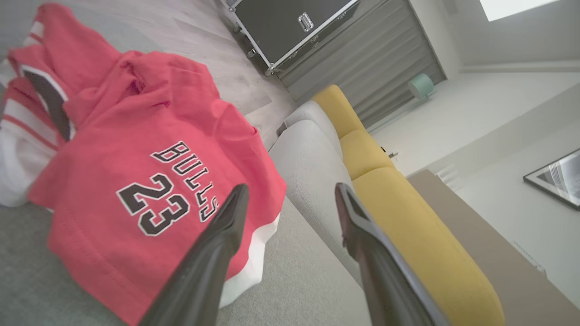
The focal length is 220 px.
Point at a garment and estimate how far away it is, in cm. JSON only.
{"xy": [136, 171], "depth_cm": 13.8}
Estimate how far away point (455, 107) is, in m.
2.35
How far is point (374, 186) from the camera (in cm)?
149.0
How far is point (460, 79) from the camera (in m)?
2.90
